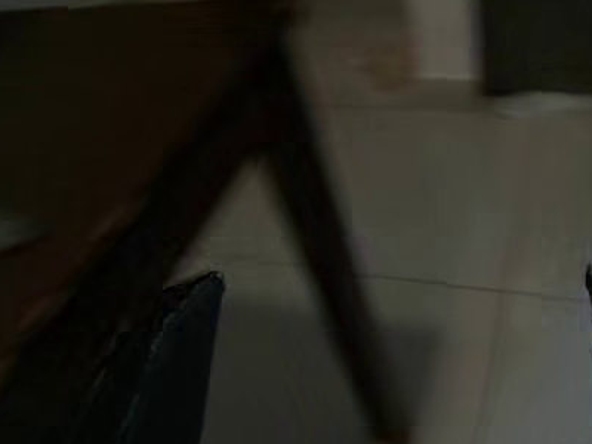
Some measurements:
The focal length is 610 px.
closer one (the surface at (539, 381), the surface at (196, 165)) = the surface at (196, 165)
the surface at (324, 225)–the surface at (98, 284) distance = 299 millimetres
sensor-to-surface at (324, 225) distance = 584 millimetres
